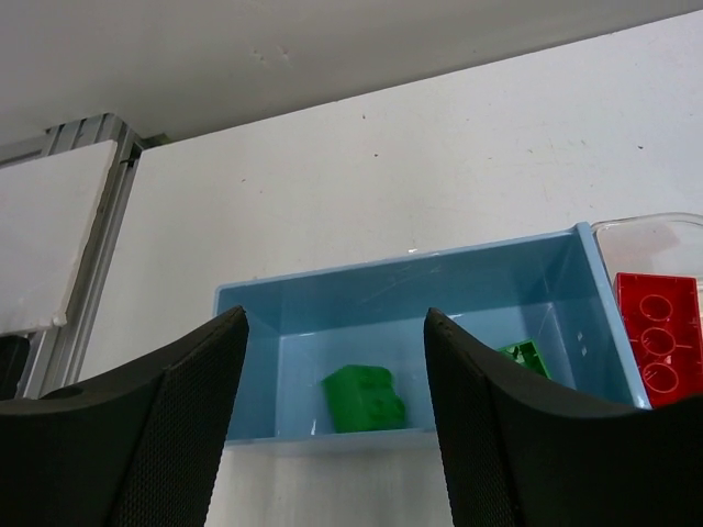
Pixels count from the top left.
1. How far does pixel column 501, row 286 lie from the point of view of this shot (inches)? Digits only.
8.3
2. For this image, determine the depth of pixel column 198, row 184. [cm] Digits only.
35.7
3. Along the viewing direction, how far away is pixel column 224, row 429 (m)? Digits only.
0.127
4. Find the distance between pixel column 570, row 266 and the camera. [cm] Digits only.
18.5
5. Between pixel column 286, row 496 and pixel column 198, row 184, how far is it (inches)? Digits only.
9.8
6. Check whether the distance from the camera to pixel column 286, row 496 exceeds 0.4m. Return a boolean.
false
